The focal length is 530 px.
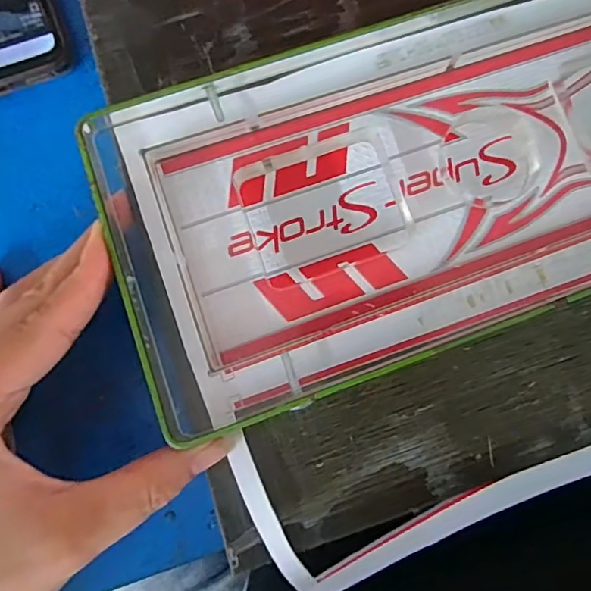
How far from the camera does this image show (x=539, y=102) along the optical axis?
217mm

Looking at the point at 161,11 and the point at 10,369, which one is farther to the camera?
the point at 161,11

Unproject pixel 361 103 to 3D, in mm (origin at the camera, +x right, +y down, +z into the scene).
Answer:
(29, -84, 221)

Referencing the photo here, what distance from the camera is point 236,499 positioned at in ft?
0.717

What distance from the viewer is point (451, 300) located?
8.32 inches

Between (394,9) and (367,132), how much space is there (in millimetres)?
69

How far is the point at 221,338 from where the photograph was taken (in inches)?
8.63

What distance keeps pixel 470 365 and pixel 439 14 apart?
0.150m

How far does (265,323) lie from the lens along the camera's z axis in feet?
0.720

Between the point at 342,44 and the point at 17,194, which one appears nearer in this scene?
the point at 342,44

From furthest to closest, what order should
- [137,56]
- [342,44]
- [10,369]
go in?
[137,56] → [342,44] → [10,369]

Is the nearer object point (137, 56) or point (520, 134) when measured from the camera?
point (520, 134)

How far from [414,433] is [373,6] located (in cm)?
19.5

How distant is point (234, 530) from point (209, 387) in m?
0.057

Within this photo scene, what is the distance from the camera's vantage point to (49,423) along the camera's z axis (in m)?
0.248

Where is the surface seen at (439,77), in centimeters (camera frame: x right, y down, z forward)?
(6.4, -9.6, 21.9)

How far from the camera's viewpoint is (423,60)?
218mm

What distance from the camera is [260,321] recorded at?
0.721 feet

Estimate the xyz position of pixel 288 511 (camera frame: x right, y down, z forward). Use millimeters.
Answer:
(-1, 84, 221)

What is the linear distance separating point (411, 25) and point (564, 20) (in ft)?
0.236

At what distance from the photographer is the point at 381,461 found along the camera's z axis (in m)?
0.221

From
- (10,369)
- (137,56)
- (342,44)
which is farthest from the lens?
(137,56)
